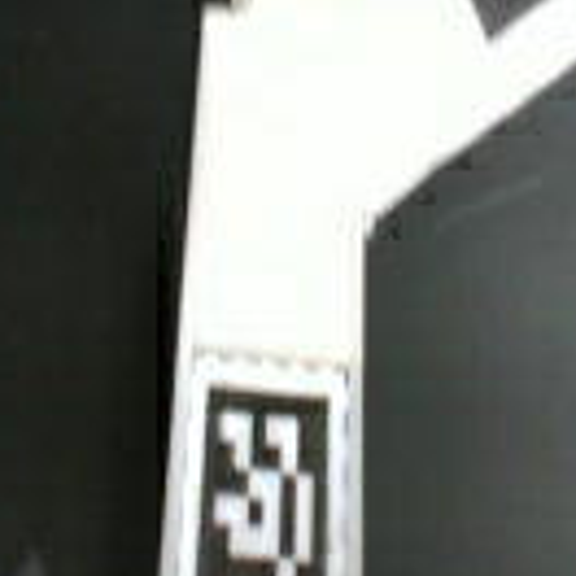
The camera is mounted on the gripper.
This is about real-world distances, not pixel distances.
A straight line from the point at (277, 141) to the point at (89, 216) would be 0.051 m long.
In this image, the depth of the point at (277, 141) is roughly 0.122 m.
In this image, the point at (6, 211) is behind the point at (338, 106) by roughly 0.028 m.
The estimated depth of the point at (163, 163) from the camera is 0.155 m.
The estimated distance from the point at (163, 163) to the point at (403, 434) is 0.063 m.
